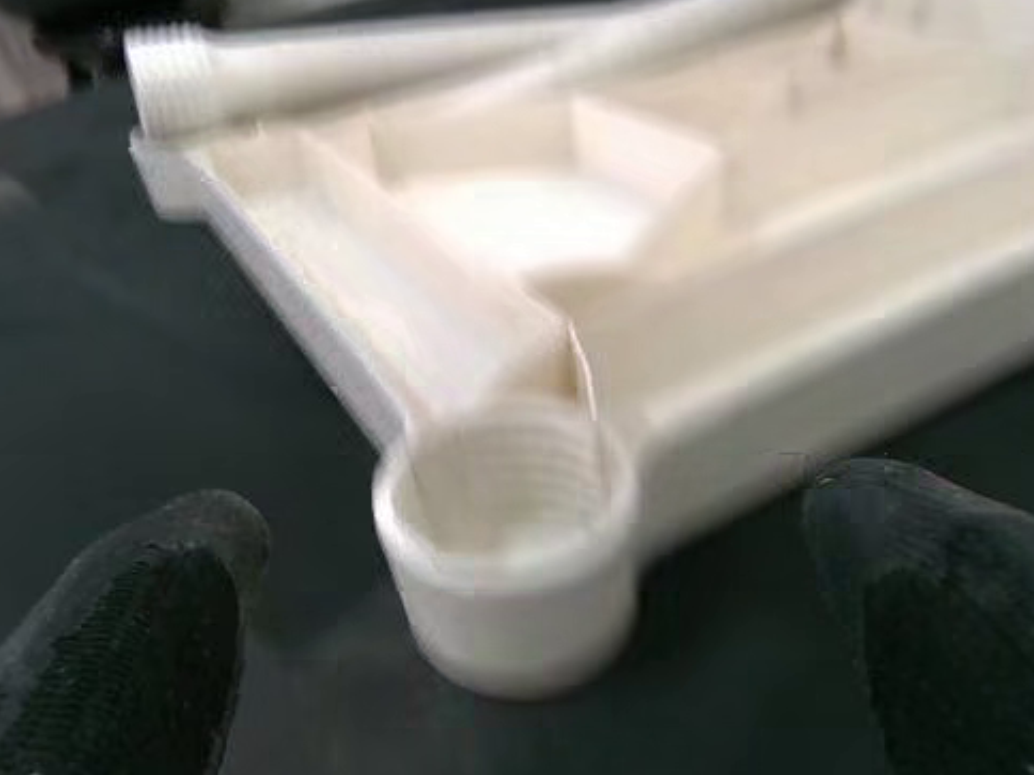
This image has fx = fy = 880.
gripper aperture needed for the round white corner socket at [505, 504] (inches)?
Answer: About 2 inches
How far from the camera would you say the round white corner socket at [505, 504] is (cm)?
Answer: About 20 centimetres
